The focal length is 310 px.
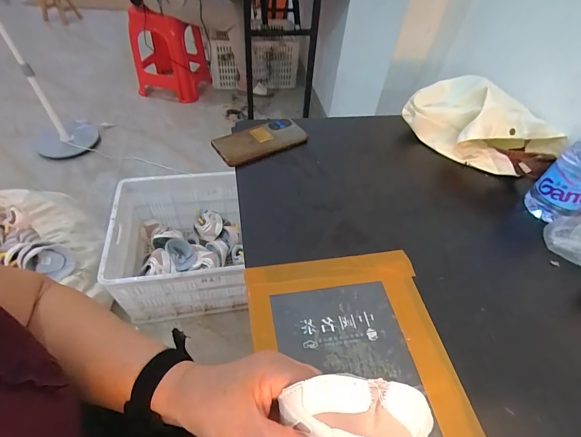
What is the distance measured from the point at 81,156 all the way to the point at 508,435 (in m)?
1.89

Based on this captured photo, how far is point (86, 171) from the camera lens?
157.3 centimetres

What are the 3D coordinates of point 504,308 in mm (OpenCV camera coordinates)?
(271, 115, 395)

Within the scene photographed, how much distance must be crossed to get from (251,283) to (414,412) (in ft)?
0.73

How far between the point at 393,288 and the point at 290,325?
0.14 meters

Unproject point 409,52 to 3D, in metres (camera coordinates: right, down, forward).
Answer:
(0.354, -0.492, 0.920)

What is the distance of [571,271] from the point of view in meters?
0.45

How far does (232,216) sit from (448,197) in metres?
0.90

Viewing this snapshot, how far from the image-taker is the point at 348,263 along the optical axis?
0.42m

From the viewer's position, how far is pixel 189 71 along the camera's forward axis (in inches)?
73.18

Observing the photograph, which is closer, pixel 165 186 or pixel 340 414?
pixel 340 414

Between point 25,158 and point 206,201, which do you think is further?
point 25,158

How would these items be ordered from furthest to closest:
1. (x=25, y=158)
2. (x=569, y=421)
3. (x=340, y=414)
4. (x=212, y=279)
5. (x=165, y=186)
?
1. (x=25, y=158)
2. (x=165, y=186)
3. (x=212, y=279)
4. (x=569, y=421)
5. (x=340, y=414)

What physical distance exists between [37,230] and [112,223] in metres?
0.25

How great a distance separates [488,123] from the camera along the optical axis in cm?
52.8

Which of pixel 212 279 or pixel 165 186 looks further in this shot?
pixel 165 186

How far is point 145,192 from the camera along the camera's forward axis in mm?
1152

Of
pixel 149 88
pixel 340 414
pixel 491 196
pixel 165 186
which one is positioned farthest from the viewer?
pixel 149 88

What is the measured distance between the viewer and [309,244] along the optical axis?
1.424ft

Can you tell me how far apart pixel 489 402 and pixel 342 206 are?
0.29 m

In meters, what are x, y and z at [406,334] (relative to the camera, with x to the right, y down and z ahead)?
(0.132, 0.132, 0.355)

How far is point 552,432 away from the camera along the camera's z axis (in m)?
0.30

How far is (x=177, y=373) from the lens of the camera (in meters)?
0.27
